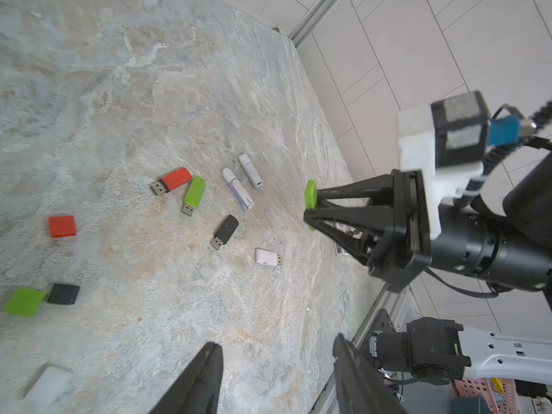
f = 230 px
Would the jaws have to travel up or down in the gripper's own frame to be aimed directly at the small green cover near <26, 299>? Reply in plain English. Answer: Go down.
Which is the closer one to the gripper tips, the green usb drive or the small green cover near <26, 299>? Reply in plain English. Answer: That's the small green cover.
